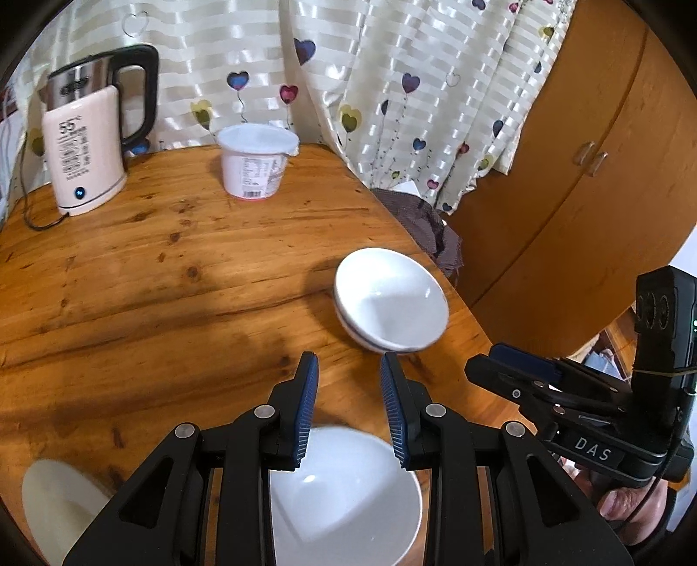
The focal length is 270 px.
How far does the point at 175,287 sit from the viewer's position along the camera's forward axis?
23.8 centimetres

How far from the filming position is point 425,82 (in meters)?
0.58

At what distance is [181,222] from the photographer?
0.29m

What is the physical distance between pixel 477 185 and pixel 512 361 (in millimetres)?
903

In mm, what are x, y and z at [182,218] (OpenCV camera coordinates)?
(-217, -98, 298)

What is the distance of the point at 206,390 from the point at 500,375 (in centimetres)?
21.9

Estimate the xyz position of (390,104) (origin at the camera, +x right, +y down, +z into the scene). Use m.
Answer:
(0.124, -0.531, 0.616)

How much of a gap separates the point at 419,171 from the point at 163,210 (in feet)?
2.69

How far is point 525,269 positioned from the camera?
79.1 cm

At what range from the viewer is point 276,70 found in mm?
410

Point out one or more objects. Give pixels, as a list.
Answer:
- cream plate (57, 505)

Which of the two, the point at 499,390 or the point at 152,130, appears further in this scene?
the point at 152,130

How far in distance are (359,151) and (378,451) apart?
69.2 cm

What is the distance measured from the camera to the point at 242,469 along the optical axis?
54 millimetres

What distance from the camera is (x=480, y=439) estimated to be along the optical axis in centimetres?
6.7

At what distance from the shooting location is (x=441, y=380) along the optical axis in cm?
26.8

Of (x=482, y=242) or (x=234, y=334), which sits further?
(x=482, y=242)

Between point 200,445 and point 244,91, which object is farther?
point 244,91
